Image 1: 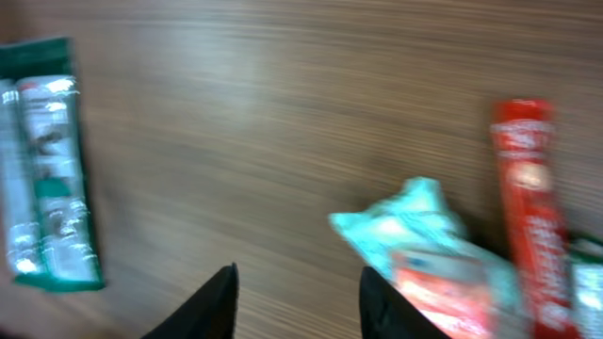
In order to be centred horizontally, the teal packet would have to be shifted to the right.
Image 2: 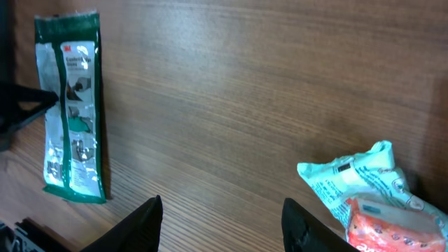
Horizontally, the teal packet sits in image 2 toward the left.
